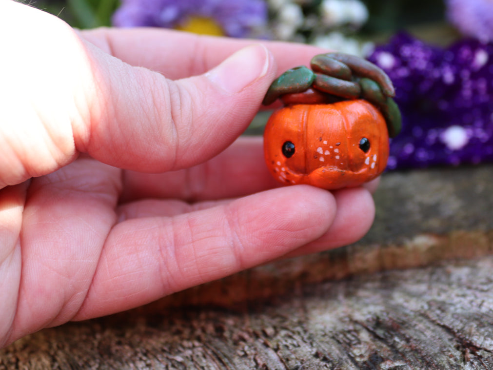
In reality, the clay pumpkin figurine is 3.5 cm wide.
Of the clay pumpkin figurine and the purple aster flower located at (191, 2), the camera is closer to the clay pumpkin figurine.
